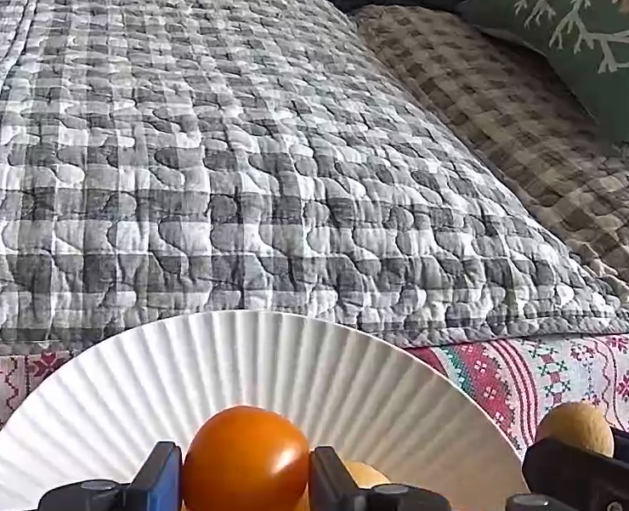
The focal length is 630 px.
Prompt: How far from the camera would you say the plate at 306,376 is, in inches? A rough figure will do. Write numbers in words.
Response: Ten inches

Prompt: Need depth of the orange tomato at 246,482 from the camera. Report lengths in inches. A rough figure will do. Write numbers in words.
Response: Five inches

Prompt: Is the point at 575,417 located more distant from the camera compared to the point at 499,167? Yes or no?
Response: No

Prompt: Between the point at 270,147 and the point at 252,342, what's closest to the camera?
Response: The point at 252,342

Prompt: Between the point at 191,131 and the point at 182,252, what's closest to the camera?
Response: The point at 182,252

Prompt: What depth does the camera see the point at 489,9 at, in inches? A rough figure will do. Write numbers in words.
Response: Twenty-six inches

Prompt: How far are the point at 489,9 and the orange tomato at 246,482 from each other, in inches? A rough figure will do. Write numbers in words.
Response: Twenty-six inches

